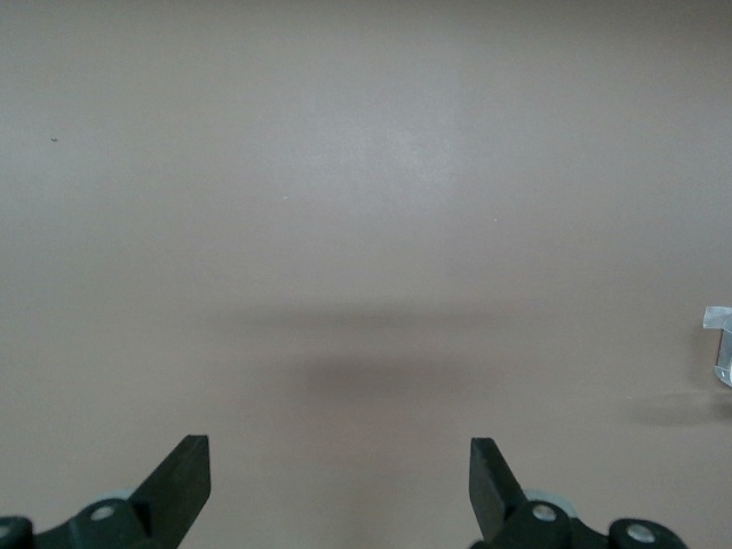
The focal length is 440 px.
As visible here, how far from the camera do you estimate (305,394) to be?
619 mm

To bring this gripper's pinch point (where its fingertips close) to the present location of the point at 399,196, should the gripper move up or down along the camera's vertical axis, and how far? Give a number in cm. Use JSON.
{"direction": "up", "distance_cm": 17.1}

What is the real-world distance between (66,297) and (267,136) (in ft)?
1.17

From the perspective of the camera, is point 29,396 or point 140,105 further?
point 29,396

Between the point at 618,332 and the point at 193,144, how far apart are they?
0.62 meters

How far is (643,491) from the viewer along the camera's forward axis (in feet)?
2.05

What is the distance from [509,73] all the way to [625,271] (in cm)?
29.8

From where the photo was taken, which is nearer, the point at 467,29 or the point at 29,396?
the point at 467,29

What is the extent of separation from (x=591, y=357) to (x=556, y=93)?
1.150ft

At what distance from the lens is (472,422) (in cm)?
61.8

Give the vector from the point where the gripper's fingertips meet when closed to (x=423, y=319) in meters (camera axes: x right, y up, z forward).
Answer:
(0.083, 0.008, 0.435)

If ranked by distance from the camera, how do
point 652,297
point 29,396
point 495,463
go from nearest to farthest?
point 495,463 < point 652,297 < point 29,396

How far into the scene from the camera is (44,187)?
23.14 inches

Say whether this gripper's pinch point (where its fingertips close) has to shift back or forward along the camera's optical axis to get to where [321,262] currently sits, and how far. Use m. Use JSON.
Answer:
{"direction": "forward", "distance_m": 0.428}

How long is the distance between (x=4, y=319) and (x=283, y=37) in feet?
1.79

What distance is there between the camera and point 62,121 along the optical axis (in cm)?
57.5

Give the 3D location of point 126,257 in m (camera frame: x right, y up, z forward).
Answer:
(-0.330, 0.029, 0.599)

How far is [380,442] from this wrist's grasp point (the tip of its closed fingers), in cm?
49.2

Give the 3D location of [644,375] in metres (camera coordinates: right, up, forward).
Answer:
(0.377, -0.132, 0.603)

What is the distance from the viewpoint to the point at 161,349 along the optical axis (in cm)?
61.6

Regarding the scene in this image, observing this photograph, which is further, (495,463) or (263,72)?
(263,72)

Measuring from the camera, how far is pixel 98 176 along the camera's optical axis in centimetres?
58.4

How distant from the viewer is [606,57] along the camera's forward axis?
54.6 cm

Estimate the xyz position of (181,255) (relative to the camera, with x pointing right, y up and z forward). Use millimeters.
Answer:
(-254, 32, 596)

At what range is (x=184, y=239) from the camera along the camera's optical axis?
593 mm

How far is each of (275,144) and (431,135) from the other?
202 millimetres

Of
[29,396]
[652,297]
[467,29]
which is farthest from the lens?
[29,396]
